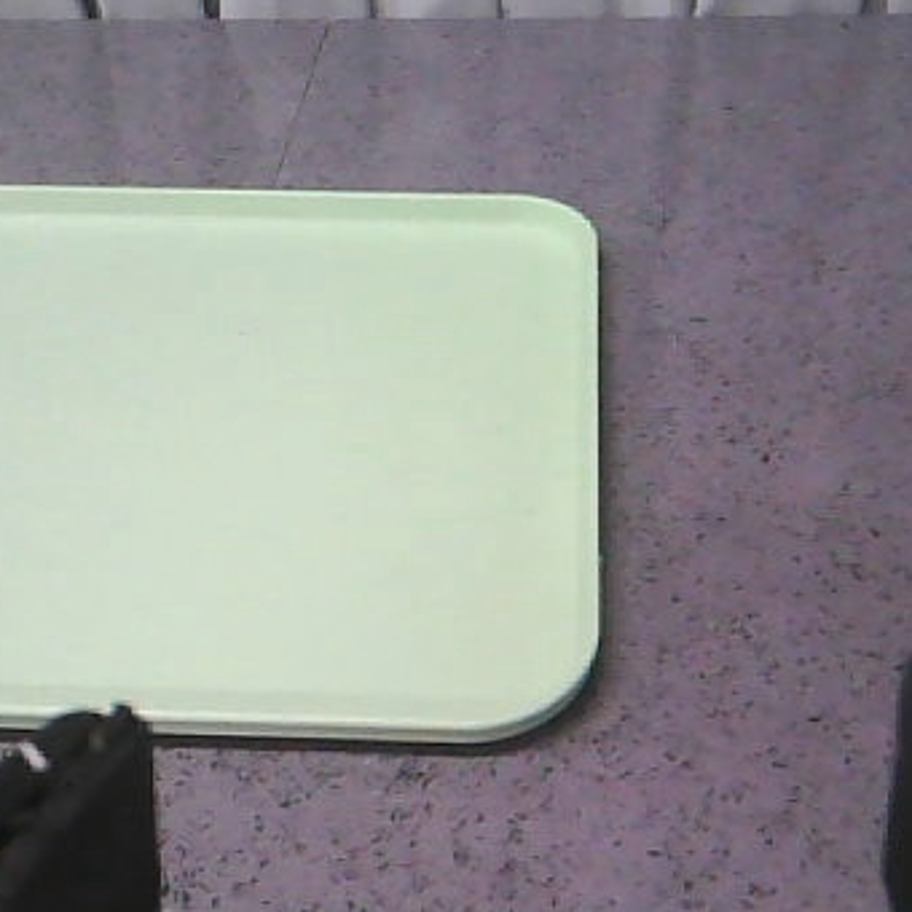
* **the green tray seen at x=119, y=435 from gripper fingertips (m):** 0.337
